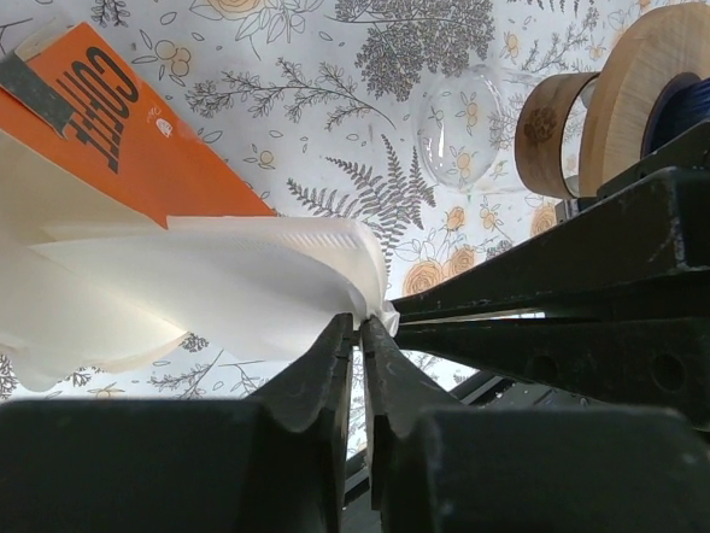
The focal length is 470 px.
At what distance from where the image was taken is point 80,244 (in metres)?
0.147

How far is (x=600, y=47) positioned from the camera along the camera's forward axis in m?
0.404

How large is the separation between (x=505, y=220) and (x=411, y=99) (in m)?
0.143

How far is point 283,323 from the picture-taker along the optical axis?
165mm

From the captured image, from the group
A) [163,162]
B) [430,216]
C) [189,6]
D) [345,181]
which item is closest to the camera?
[163,162]

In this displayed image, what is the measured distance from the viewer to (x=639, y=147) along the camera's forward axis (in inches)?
8.23

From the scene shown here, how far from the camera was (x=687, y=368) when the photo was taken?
88 millimetres

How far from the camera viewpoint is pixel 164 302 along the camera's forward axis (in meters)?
0.169

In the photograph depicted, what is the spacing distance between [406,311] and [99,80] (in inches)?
5.46

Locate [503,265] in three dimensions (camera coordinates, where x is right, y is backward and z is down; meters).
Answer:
(0.042, -0.133, 0.000)

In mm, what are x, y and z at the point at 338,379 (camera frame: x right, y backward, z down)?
(-3, -96, 23)

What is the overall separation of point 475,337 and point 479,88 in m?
0.256

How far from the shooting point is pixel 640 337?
0.321ft

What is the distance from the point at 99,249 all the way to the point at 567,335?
0.457 ft

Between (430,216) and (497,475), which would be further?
(430,216)

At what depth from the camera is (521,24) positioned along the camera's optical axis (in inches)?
13.59

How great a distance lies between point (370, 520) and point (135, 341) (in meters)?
0.312

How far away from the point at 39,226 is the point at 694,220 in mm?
171

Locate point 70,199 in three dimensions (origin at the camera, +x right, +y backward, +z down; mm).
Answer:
(-80, -133, -19)

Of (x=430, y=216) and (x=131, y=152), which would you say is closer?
(x=131, y=152)

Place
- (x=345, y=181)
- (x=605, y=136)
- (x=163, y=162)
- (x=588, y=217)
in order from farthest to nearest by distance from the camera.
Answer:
(x=345, y=181), (x=605, y=136), (x=163, y=162), (x=588, y=217)

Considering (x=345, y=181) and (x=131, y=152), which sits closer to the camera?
(x=131, y=152)

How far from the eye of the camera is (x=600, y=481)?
1.18 inches
